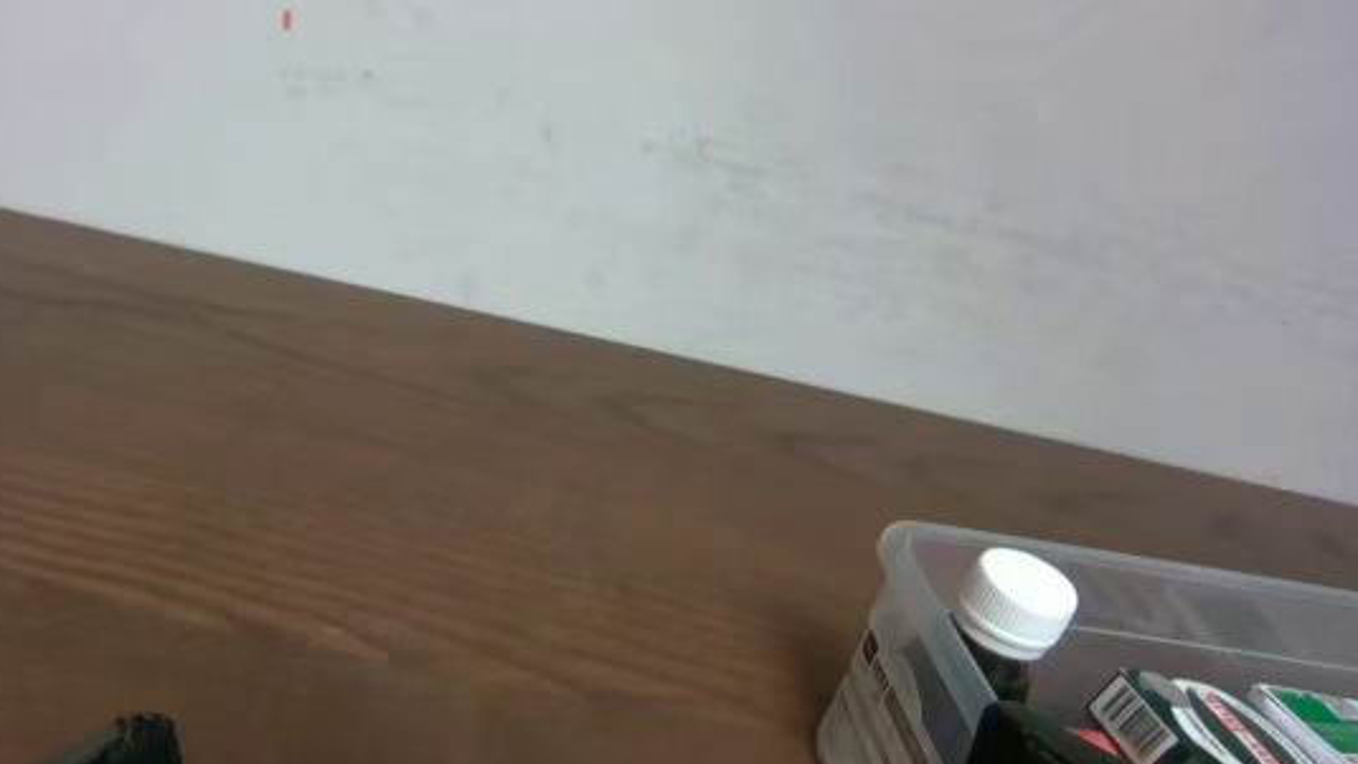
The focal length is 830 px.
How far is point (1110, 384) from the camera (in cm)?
61.8
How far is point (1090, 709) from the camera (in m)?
0.318
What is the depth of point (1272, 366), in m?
0.605
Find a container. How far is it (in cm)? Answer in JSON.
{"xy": [1229, 630], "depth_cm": 32.0}
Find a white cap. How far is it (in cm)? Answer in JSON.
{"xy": [1016, 600], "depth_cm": 24.2}
